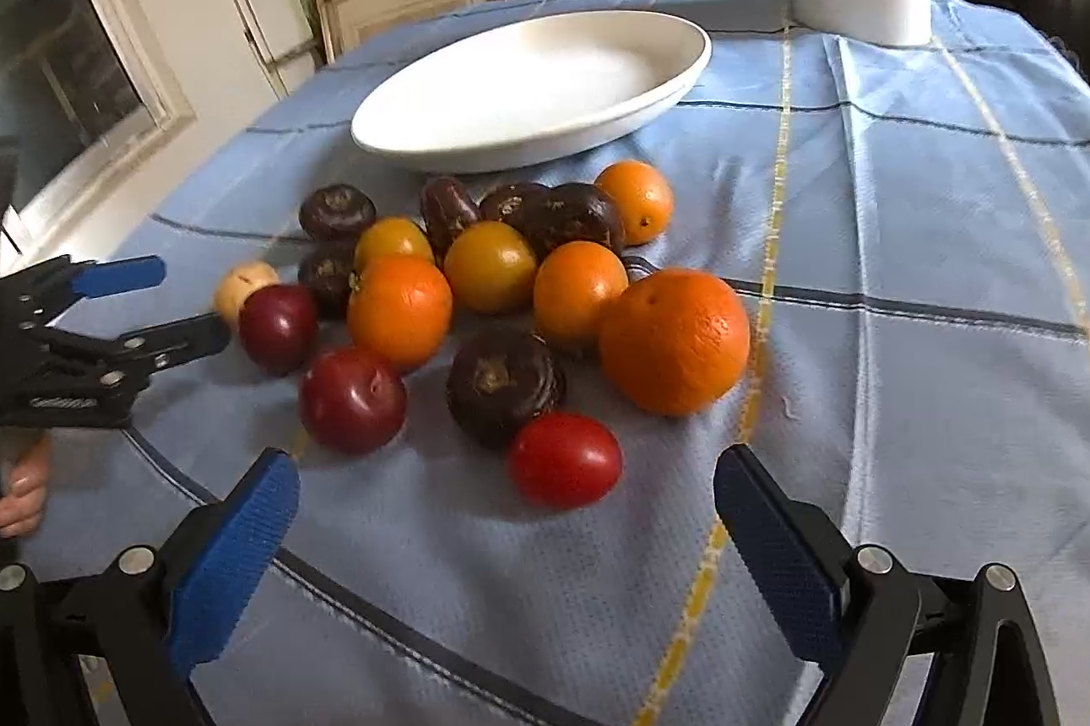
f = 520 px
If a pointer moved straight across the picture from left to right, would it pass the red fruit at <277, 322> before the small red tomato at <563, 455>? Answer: Yes.
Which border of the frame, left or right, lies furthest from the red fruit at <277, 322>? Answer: Right.
